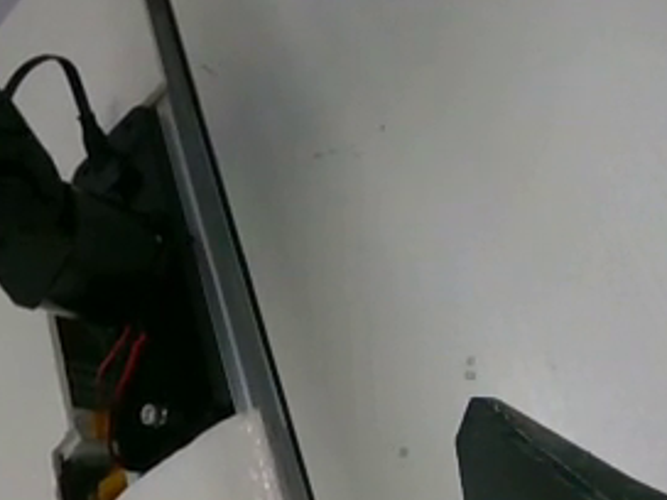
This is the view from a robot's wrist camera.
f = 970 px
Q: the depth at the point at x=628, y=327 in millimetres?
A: About 317 millimetres.
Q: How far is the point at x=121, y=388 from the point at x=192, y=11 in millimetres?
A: About 219 millimetres.
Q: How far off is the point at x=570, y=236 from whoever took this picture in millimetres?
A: About 341 millimetres.
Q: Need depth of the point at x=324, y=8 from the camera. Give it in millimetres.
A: About 464 millimetres.
